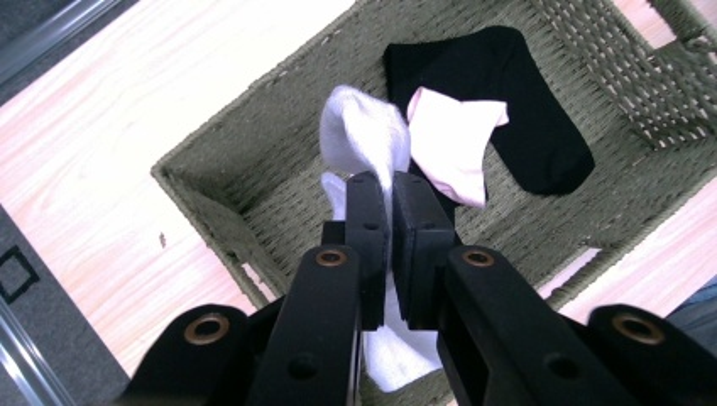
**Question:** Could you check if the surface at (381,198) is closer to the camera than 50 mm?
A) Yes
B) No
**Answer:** B) No

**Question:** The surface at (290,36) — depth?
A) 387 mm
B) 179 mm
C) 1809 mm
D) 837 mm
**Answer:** A) 387 mm

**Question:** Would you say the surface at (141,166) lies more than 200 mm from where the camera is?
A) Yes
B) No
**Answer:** A) Yes

